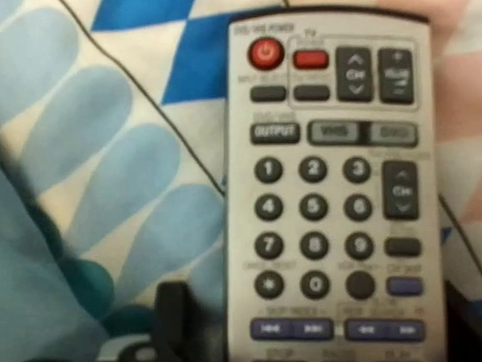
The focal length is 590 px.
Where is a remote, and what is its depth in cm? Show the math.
Position in the image: (333, 256)
Opposite edges: (225, 231), (437, 218)
Size in pixels = √((437 - 225)² + (231 - 218)²) = 212 px
True size ≈ 4.9 cm
Distance = focal length · true size / size in pixels = 590 · 4.9 / 212 = 13.6 cm
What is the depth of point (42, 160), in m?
0.143
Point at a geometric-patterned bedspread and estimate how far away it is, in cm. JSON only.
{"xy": [76, 25], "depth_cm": 14.3}
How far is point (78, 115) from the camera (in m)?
0.144
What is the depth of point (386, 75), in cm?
13.7
